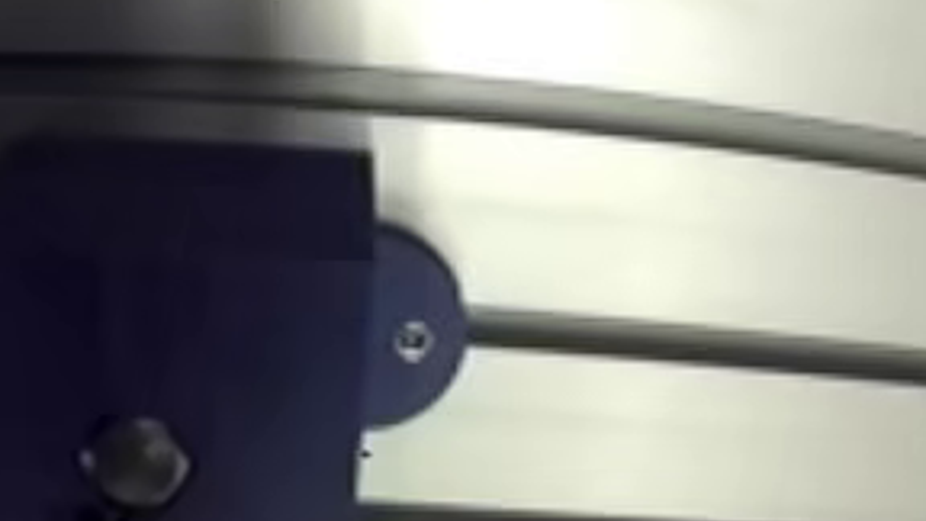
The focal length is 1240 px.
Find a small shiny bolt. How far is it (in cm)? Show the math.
Position in the image: (133, 458)
Edge pixels: (103, 430), (171, 498)
Size in pixels = sqrt((171 - 103)^2 + (498 - 430)^2) = 96 px
Actual size ≈ 1.6 cm
Depth = focal length * actual size / size in pixels = 1240 * 1.6 / 96 = 20.7 cm
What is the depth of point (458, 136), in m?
0.25
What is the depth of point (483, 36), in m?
0.24
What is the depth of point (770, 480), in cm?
28.1
